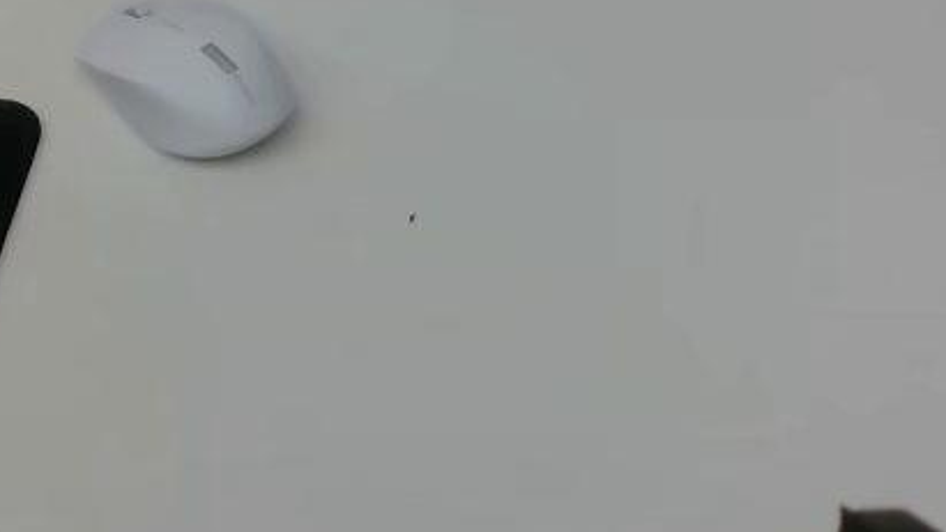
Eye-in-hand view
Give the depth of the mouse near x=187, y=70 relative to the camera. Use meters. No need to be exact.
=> 0.51
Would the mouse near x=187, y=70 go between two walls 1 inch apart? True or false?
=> False.
